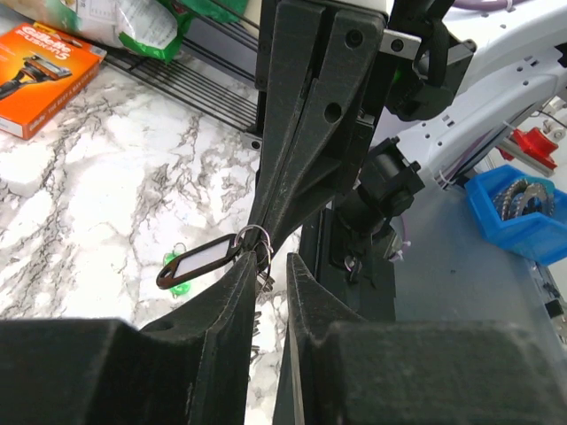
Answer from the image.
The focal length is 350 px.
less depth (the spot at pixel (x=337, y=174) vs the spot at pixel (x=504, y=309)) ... the spot at pixel (x=337, y=174)
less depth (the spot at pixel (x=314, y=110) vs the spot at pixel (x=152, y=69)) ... the spot at pixel (x=314, y=110)
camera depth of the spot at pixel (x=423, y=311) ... 517 millimetres
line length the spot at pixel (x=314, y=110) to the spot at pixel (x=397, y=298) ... 413 millimetres
